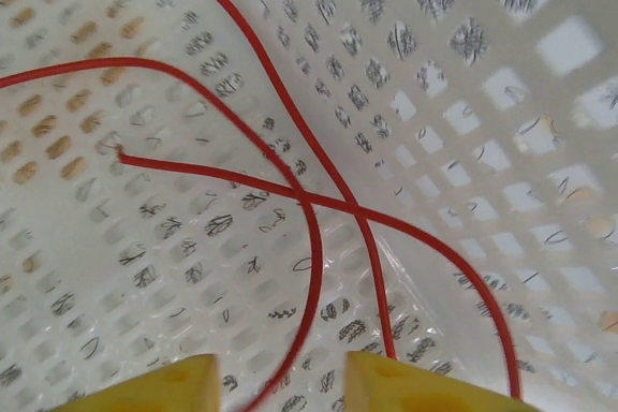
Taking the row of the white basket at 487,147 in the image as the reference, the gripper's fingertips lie below it.
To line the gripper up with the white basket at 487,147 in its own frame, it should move 1.8 in to the right and 1.8 in up.
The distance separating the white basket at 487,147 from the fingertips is 2.6 in.
